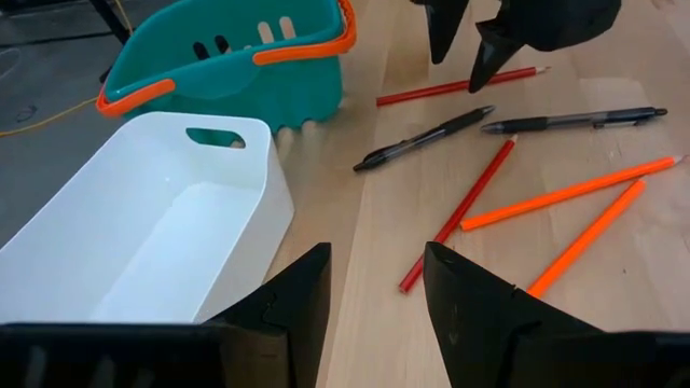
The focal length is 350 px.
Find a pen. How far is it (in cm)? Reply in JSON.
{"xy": [425, 137], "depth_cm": 31.5}
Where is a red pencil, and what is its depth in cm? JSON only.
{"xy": [458, 87], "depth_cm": 35.2}
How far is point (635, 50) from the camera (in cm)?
34.1
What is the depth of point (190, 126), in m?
0.28
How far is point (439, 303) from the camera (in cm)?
9.1
